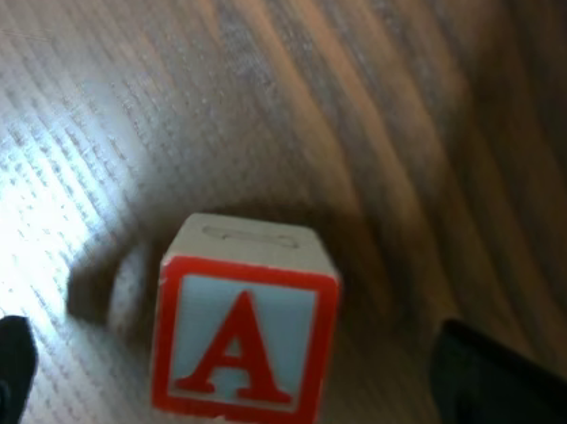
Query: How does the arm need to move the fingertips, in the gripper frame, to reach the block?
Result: Right by 4 mm, up by 21 mm, back by 11 mm.
